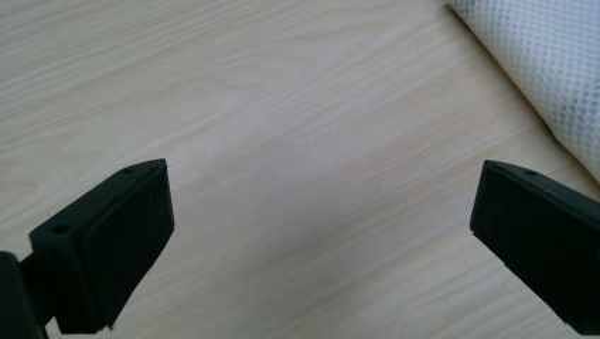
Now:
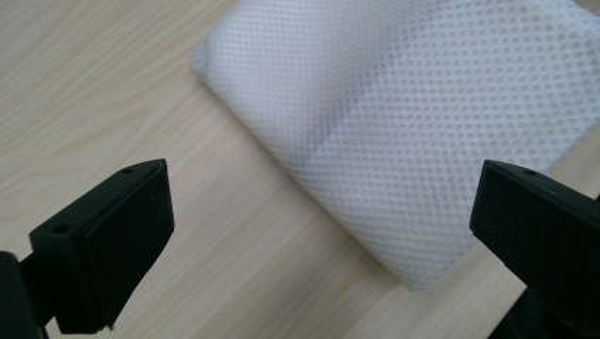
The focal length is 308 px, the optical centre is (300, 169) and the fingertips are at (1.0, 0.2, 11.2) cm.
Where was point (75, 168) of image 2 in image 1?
[308, 59]
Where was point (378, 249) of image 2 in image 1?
out of view
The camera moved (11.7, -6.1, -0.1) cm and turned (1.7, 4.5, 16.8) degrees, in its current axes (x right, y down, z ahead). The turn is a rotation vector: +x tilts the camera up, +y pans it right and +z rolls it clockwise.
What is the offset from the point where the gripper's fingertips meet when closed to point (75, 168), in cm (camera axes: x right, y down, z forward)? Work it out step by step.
In image 1: (308, 59)
Lens distortion: small
With the camera's turn undone = (308, 59) rotated by (-1.7, -4.5, -16.8) degrees = (253, 74)
Disparity in x = 253 - 75 = 178 px
Pixels from centre = 253 - 300 = -47 px
Depth = (focal length * move right - pixels from centre * move ahead) / disparity = (308 * 11.7 - (-47) * (-0.1)) / 178 = (3603.6 - 4.7) / 178 = 3598.9 / 178 = 20.2 cm
Right of the camera = (x - centre x) * depth / focal length = (75 - 300) * 20.2 / 308 = -14.8 cm
Down from the camera = (y - centre y) * depth / focal length = (168 - 169) * 20.2 / 308 = -0.1 cm
Offset = (right, down, depth) - fingertips = (-14.8, -0.1, 20.2) - (1.0, 0.2, 11.2) = (-15.8, -0.3, 9.0) cm
Between the fingers? no
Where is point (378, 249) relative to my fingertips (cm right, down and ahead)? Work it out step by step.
In image 1: out of view, so can't triangulate
Depth by eye: about 16.6 cm
Right of the camera = (x - centre x) * depth / focal length = (378 - 300) * 16.6 / 308 = 4.2 cm
Down from the camera = (y - centre y) * depth / focal length = (249 - 169) * 16.6 / 308 = 4.3 cm
Offset = (right, down, depth) - fingertips = (4.2, 4.3, 16.6) - (1.0, 0.2, 11.2) = (3.2, 4.1, 5.4) cm
Between the fingers? no
